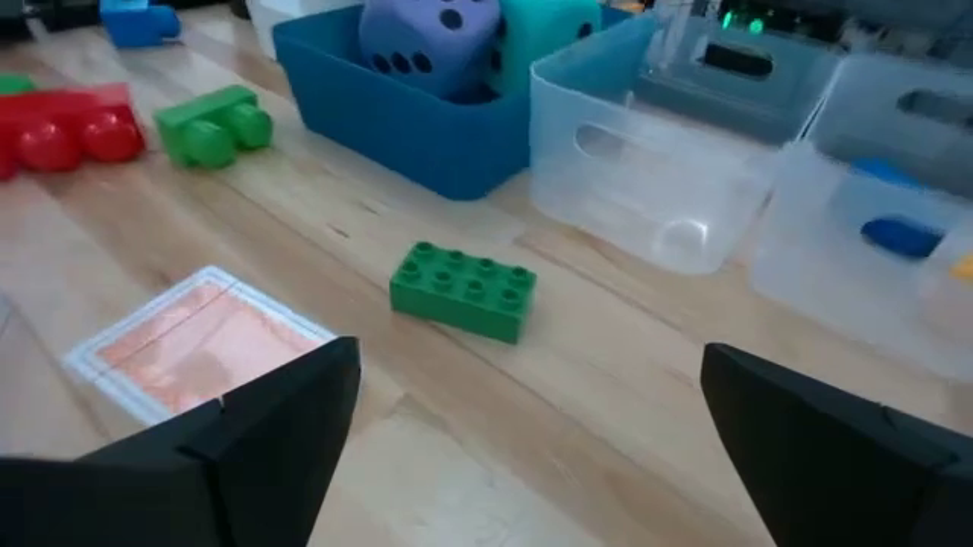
In terms of the image's left and right, which way does the green brick at pixel (462, 289) go to reach the card? -> left
If the gripper were moved 20cm forward, would its fingertips pass beyond the card? -> yep
